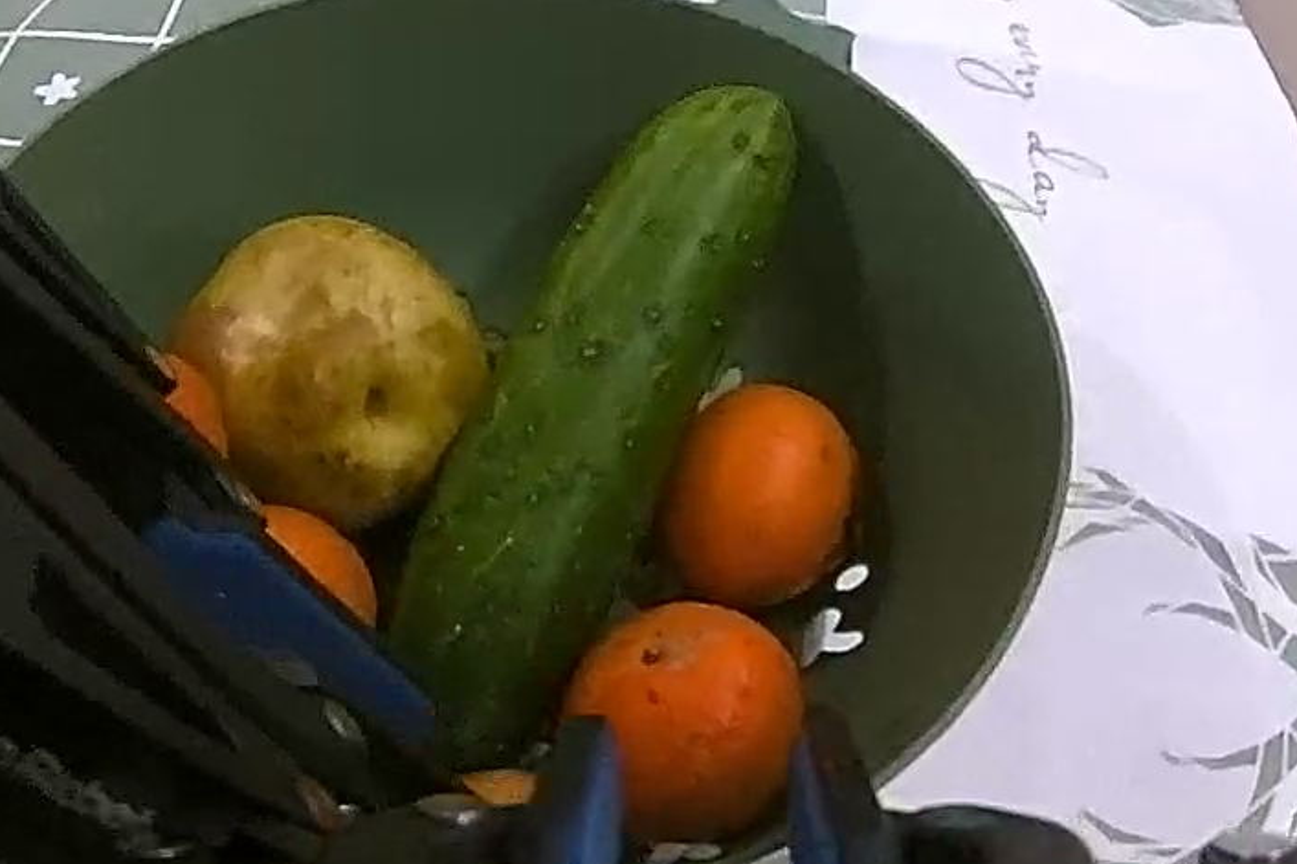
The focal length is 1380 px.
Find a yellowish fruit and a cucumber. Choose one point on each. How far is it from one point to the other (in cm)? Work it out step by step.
Yellowish fruit: pixel (336, 353), depth: about 23.4 cm
Cucumber: pixel (549, 485), depth: about 23.4 cm
Gap in the image plane: about 4.4 cm
Depth gap = 23.4 - 23.4 = 0.0 cm
Straight-line distance = sqrt(gap in the image plane^2 + depth gap^2) = sqrt(4.4^2 + 0.0^2) = 4.4 cm
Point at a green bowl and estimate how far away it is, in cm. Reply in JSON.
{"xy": [457, 112], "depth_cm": 28.7}
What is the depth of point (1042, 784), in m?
0.26
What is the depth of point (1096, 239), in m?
0.36
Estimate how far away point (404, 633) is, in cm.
23.0
